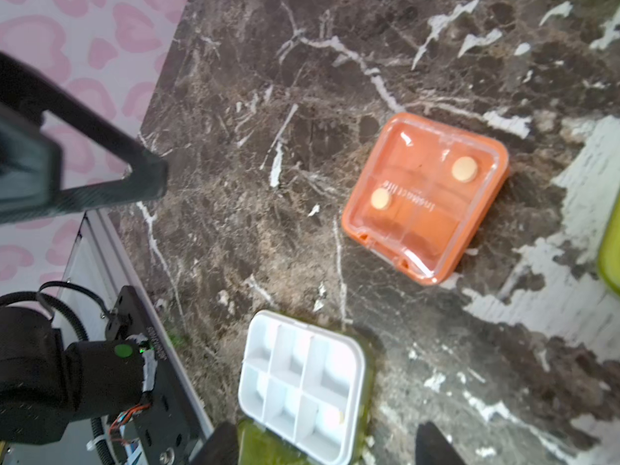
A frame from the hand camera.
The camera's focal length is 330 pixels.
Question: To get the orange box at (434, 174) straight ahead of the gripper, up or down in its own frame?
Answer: Move the gripper up.

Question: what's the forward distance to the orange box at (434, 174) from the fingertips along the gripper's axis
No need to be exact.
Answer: 4 inches forward.

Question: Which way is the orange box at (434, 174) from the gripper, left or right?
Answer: Right, that's it.

